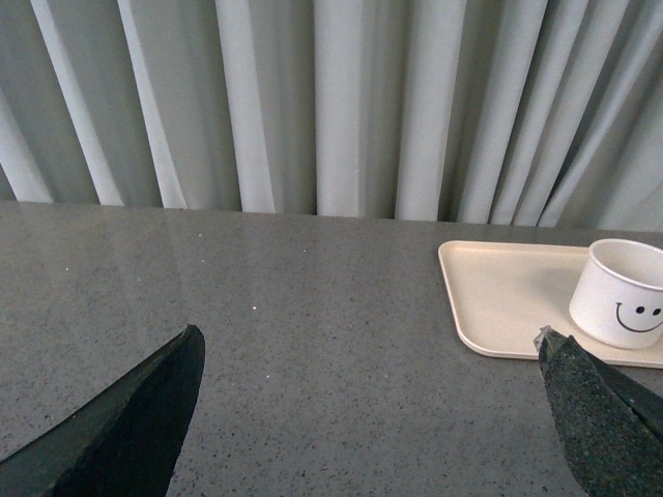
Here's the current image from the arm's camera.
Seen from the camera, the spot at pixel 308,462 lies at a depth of 32 centimetres.
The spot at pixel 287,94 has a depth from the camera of 62 centimetres.
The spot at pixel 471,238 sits 65 centimetres from the camera.
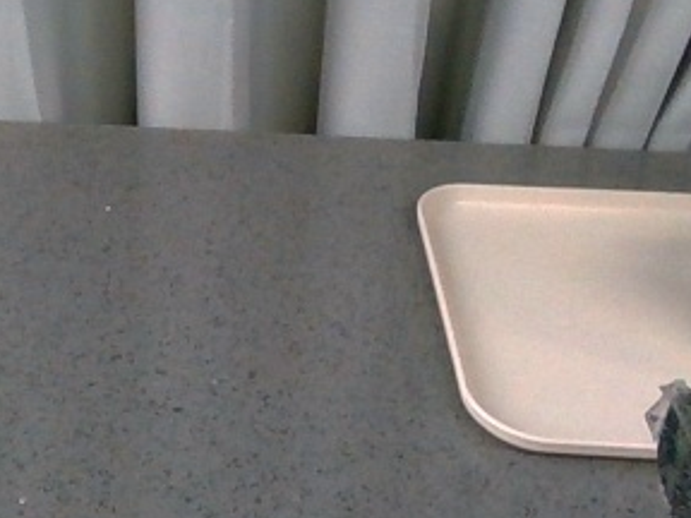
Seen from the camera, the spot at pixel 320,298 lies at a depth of 53 centimetres.
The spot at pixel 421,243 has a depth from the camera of 59 centimetres.
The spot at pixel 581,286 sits 57 centimetres from the camera.
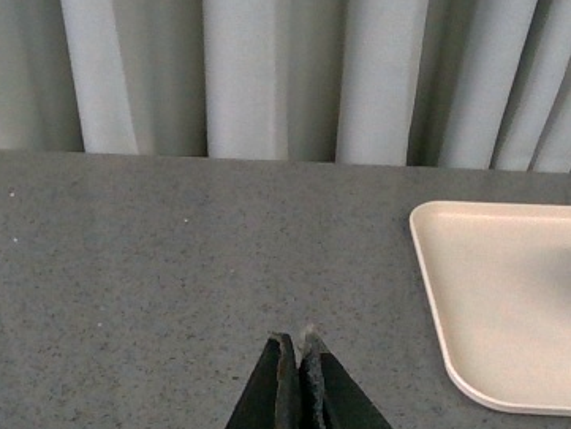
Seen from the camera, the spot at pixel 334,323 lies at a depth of 45 centimetres.
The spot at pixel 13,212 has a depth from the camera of 55 centimetres.
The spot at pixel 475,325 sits 45 centimetres from the camera.
